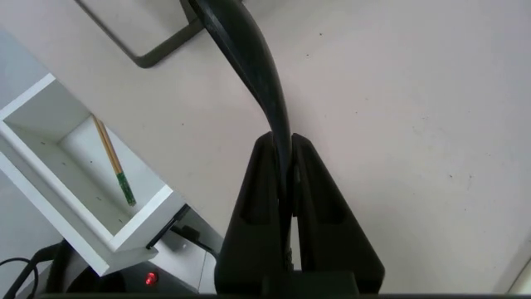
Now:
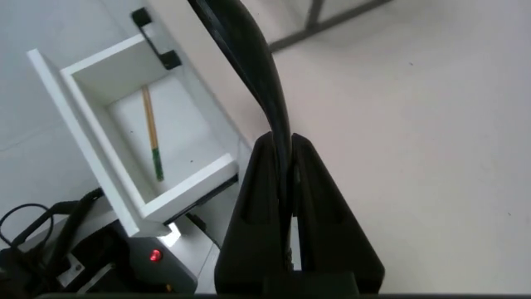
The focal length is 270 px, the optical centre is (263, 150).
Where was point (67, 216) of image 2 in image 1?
[51, 262]
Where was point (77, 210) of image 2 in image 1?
[60, 253]
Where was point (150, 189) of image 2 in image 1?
[123, 216]
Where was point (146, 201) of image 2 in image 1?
[115, 230]
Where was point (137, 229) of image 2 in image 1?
[107, 266]
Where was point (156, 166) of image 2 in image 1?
[124, 191]
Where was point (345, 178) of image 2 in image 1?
hidden
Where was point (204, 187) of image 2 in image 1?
[174, 202]
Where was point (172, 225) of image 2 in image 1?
[157, 245]
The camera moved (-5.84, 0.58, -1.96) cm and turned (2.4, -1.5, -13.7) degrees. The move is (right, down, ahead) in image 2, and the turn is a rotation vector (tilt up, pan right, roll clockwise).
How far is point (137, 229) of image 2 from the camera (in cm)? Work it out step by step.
In image 1: (107, 266)
Lens distortion: small
Corrected for the turn = (107, 266) rotated by (-2.4, 1.5, 13.7) degrees = (90, 238)
Parallax in x = 90 - 137 = -47 px
Pixels from centre = 90 - 263 = -173 px
Depth = (focal length * move right - pixels from centre * move ahead) / parallax = (270 * (-5.84) - (-173) * (-1.96)) / (-47) = (-1576.8 - 339.08) / (-47) = -1915.88 / (-47) = 40.8 cm
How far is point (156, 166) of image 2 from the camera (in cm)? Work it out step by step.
In image 1: (124, 191)
Lens distortion: small
Corrected for the turn = (124, 191) rotated by (-2.4, 1.5, 13.7) degrees = (125, 169)
Parallax in x = 125 - 156 = -31 px
Pixels from centre = 125 - 263 = -138 px
Depth = (focal length * move right - pixels from centre * move ahead) / parallax = (270 * (-5.84) - (-138) * (-1.96)) / (-31) = (-1576.8 - 270.48) / (-31) = -1847.28 / (-31) = 59.6 cm
